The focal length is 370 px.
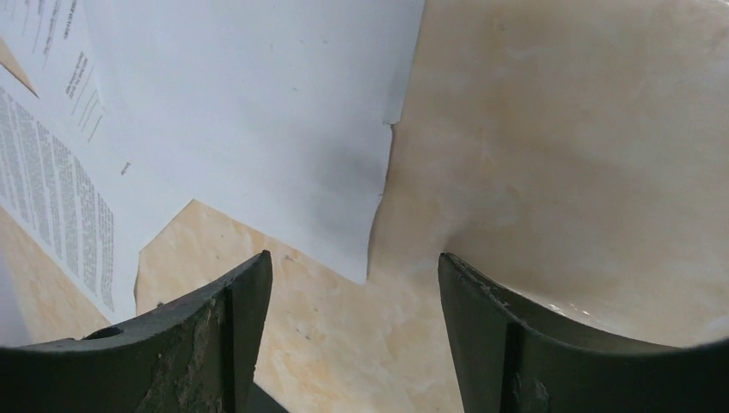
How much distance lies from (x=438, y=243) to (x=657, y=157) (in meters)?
0.075

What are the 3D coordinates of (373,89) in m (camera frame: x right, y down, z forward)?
(0.003, -0.045, 0.140)

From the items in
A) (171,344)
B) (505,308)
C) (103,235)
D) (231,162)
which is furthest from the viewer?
(103,235)

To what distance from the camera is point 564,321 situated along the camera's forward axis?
0.082 meters

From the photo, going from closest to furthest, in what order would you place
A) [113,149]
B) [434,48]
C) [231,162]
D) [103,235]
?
1. [434,48]
2. [231,162]
3. [113,149]
4. [103,235]

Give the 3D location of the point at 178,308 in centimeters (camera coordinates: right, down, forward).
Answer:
(-4.5, 2.4, 9.0)

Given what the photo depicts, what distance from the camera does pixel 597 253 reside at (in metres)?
0.120

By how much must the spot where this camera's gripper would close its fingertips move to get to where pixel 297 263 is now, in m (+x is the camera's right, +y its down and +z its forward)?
(-0.032, 0.009, 0.049)

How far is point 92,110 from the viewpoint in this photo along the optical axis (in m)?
0.252

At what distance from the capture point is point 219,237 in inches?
8.91

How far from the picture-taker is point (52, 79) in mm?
267

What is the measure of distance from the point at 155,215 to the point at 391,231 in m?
0.186

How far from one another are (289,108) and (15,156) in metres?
0.368

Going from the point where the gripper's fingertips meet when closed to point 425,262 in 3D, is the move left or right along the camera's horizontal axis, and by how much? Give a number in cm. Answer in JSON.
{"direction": "right", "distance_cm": 2.9}

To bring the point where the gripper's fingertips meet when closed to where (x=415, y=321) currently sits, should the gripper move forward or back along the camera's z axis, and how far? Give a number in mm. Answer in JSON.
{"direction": "forward", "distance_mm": 21}

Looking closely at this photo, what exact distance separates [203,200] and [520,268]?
0.178 metres

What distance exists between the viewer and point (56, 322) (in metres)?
0.501

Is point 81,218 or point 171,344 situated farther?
point 81,218

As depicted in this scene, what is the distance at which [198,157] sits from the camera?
20.9cm

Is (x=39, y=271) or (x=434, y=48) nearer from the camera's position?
(x=434, y=48)

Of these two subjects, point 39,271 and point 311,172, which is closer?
point 311,172

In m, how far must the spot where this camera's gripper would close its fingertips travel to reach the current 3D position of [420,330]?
0.051

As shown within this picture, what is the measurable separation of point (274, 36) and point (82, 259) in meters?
0.343

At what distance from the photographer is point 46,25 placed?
246 millimetres

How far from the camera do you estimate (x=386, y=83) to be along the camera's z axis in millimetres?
136

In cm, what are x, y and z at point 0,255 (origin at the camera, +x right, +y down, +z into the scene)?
(-51.5, 6.5, 52.0)

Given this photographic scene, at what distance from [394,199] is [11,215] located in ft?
1.691
